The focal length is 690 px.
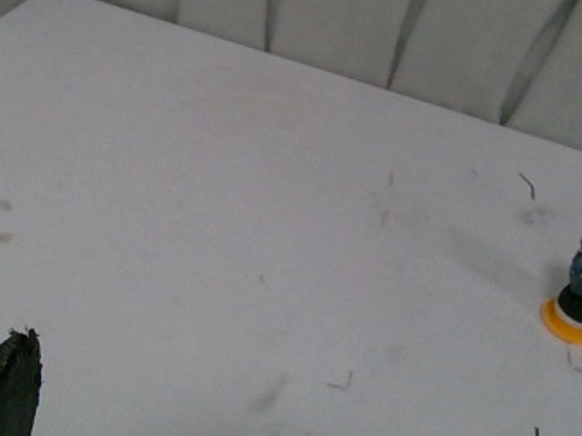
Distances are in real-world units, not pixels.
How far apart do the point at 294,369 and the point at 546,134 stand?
38.5 centimetres

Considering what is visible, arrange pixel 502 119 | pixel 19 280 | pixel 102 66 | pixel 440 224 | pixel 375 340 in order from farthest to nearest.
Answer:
pixel 502 119 → pixel 102 66 → pixel 440 224 → pixel 375 340 → pixel 19 280

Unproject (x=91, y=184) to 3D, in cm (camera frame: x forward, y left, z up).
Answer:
(48.5, 14.3, 2.4)

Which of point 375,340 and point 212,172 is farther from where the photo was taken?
point 212,172

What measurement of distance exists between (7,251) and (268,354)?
17.6 centimetres

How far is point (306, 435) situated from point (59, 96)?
0.344m

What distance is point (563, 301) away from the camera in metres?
0.465

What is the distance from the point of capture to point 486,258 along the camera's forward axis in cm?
51.7

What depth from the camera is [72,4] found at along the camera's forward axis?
0.668 meters

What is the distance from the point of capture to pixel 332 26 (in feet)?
2.062

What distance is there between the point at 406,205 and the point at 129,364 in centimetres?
25.9

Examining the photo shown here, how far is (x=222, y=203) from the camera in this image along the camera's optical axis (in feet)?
1.638

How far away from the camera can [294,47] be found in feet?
2.159

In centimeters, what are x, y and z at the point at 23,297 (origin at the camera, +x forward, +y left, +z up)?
(39.8, 15.9, -4.7)

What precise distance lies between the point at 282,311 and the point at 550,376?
0.174 m

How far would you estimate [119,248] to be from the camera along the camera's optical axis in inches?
17.54

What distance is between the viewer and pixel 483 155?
24.48 inches

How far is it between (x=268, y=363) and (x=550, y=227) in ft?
0.929

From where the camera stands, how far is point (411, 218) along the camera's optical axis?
0.533 m

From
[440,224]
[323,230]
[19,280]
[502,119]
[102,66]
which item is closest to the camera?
[19,280]

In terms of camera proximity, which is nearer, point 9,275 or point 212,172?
point 9,275

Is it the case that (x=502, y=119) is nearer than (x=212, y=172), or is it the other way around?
(x=212, y=172)

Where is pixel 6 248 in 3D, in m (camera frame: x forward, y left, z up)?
(0.424, 0.180, -0.019)
